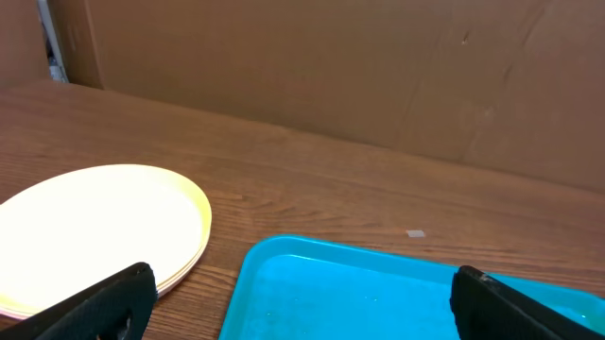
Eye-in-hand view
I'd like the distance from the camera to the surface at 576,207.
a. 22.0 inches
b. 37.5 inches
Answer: a. 22.0 inches
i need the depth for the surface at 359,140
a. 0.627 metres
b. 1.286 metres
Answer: a. 0.627 metres
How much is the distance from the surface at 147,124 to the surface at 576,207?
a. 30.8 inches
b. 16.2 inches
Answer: a. 30.8 inches
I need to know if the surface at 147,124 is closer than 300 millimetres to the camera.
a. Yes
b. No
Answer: b. No
